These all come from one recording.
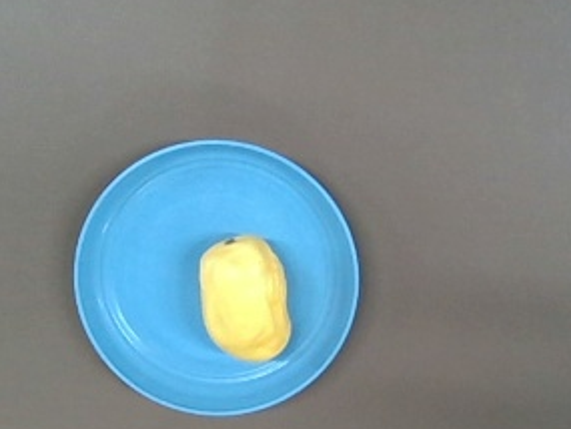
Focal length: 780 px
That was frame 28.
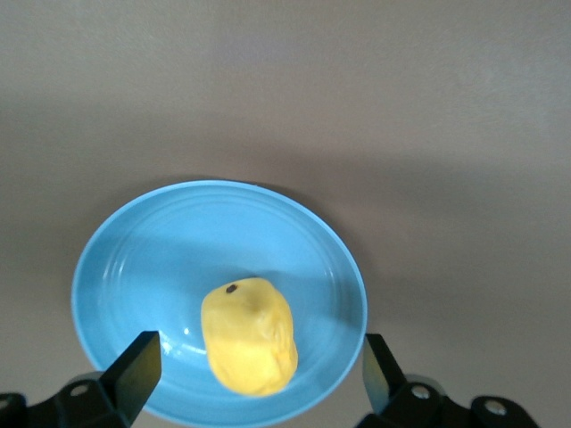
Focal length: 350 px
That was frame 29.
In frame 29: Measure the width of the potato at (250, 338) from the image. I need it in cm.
5.7
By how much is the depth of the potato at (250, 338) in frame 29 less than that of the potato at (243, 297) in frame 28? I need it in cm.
31.0
